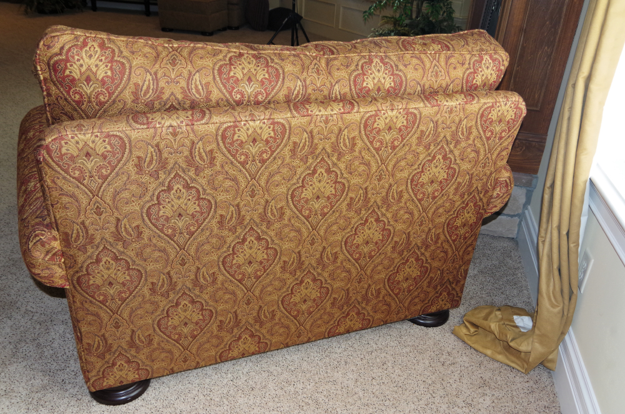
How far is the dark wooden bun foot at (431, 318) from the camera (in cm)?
189.2
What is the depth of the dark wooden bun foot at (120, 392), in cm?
151.5
